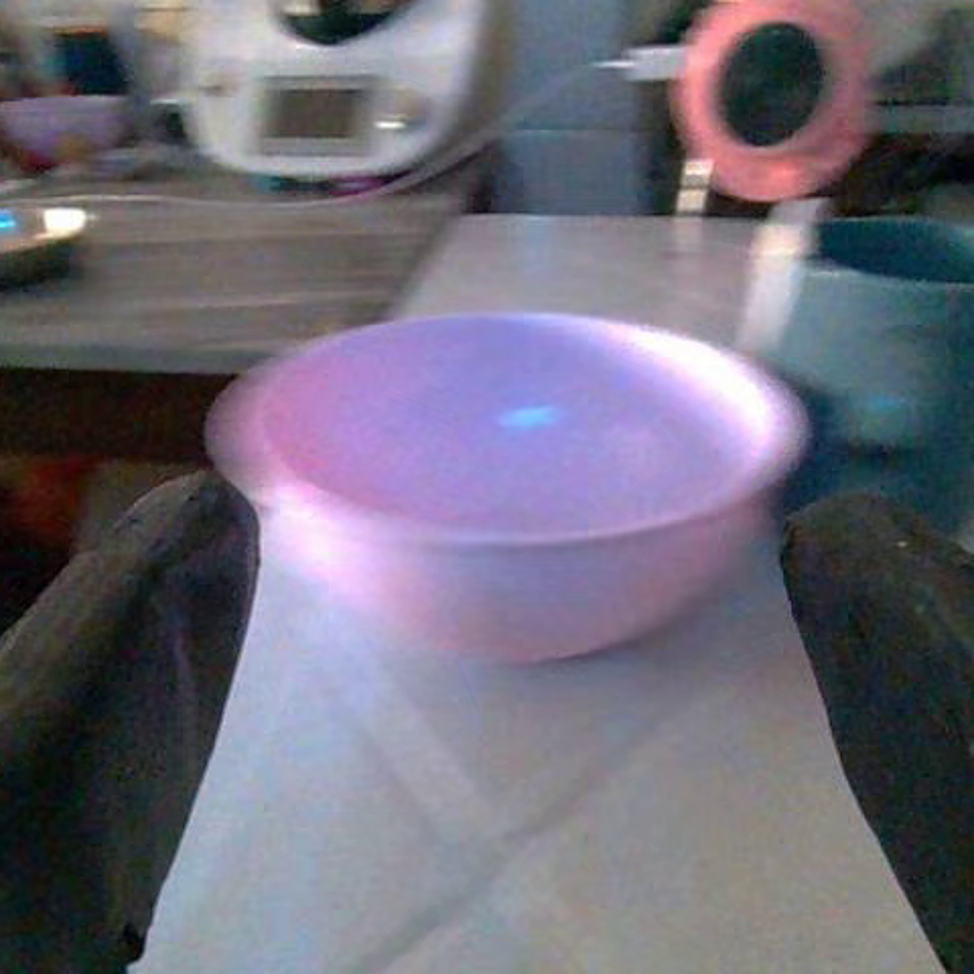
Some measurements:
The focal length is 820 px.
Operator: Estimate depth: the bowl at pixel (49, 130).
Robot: approximately 35.5 in
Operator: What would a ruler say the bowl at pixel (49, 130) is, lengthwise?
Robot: approximately 5.3 in
